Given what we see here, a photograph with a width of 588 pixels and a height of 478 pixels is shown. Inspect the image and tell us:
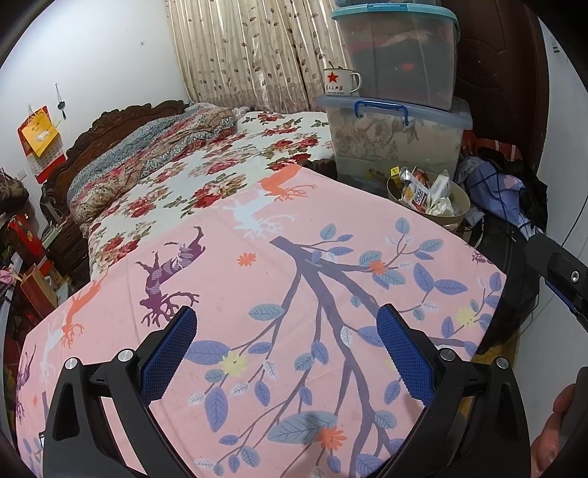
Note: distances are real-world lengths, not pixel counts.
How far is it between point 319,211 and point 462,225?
0.612m

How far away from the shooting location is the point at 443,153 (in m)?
0.455

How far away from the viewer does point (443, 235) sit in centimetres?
32.5

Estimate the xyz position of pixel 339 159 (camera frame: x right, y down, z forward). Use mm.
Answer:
(175, -302, 722)

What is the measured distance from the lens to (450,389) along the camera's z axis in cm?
4.4

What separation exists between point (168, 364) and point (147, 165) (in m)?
1.523

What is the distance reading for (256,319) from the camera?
0.282m

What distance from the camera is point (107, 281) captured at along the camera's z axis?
1.328 ft

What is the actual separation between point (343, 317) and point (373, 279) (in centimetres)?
7.3

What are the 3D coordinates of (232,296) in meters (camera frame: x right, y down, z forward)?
(-0.081, 0.072, 0.316)

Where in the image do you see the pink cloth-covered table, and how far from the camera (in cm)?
(257, 287), 32.3 cm

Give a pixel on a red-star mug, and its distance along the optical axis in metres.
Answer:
(339, 83), 0.519 metres

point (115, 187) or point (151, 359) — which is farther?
point (115, 187)

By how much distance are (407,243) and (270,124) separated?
1328mm

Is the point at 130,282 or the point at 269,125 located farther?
the point at 269,125

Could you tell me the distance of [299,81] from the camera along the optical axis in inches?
47.16

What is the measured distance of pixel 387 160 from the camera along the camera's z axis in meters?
0.585

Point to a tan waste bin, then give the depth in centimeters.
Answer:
(450, 220), 38.5 centimeters

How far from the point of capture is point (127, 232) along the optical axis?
0.707 m
